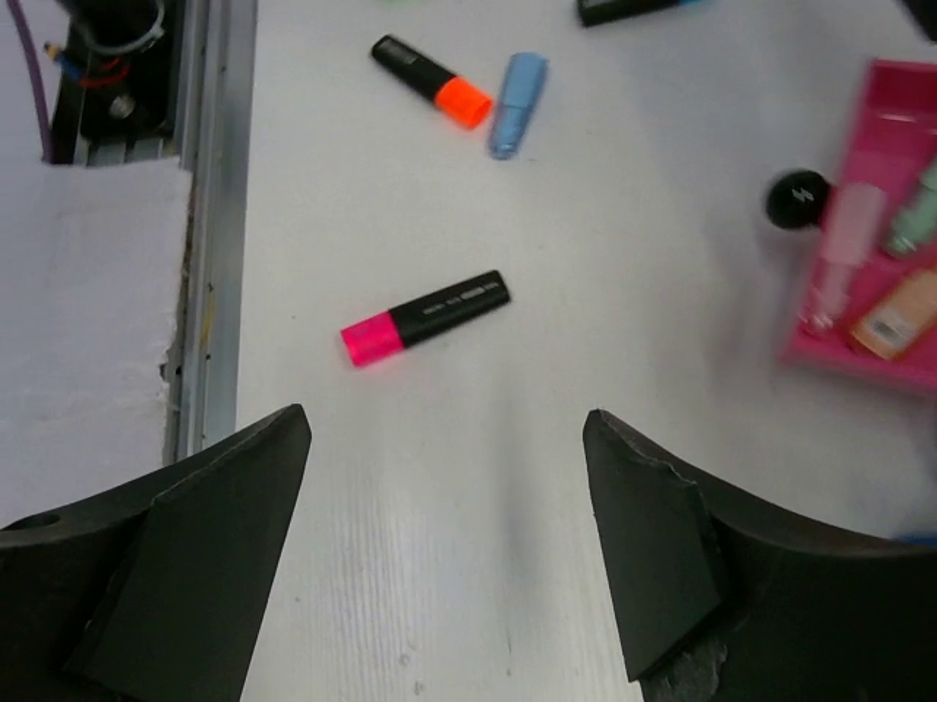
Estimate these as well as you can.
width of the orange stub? 3.5 centimetres
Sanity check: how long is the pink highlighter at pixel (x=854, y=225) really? 7.5 centimetres
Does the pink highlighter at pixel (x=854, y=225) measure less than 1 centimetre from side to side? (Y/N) N
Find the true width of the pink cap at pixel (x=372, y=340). 3.2 centimetres
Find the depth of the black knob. 28.2 centimetres
